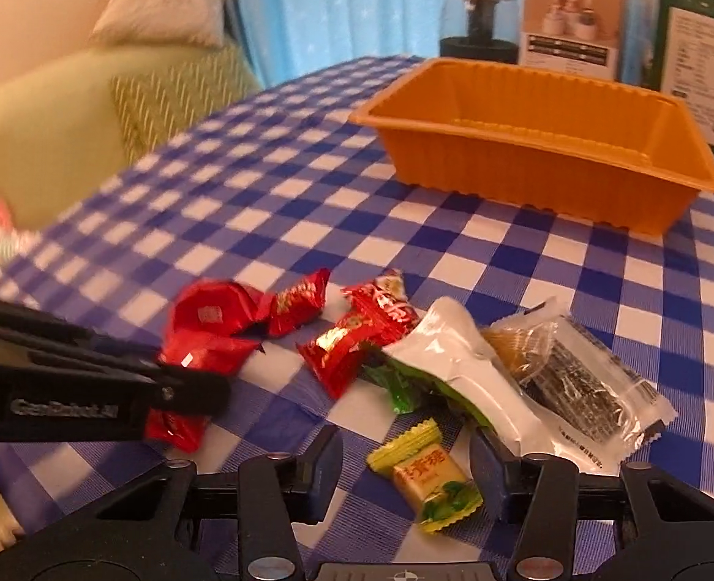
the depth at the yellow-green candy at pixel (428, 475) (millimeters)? 160
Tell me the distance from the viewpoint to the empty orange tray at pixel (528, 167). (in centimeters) 29.5
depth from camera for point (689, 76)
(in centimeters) 37.0
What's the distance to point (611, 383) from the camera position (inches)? 6.7
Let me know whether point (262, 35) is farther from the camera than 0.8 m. yep
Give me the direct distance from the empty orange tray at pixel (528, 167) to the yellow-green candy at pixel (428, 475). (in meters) 0.225
